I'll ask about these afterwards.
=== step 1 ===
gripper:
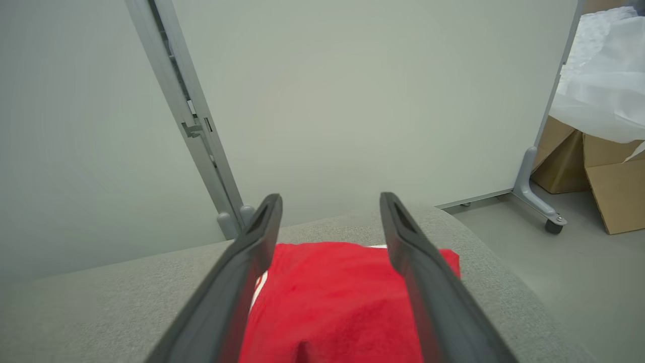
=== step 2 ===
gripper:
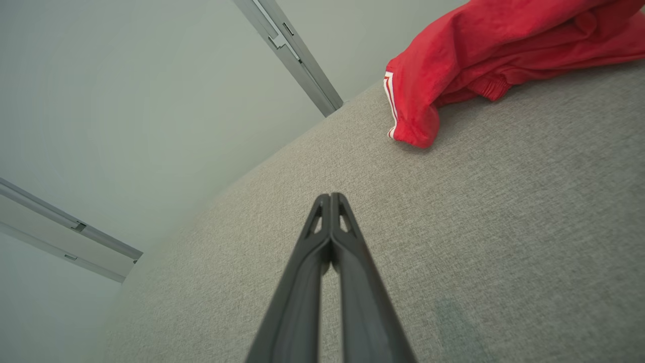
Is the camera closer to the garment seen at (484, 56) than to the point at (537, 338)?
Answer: no
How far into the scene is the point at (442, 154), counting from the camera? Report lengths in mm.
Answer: About 208 mm.
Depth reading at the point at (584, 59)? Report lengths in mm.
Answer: I'd estimate 167 mm.
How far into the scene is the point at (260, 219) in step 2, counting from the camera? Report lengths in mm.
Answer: 317 mm.
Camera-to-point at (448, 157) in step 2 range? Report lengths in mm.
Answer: I'd say 203 mm.
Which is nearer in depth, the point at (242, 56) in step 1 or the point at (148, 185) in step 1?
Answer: The point at (242, 56) in step 1 sits closer.
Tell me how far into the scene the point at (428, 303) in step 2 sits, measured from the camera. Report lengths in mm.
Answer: About 150 mm.
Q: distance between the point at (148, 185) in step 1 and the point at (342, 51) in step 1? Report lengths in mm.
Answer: It's about 521 mm.
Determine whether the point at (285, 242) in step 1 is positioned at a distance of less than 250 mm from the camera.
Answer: no
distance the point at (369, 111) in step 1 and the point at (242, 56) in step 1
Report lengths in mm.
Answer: Looks like 301 mm.
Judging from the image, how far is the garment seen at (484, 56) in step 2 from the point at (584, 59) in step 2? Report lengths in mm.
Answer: They're about 67 mm apart.
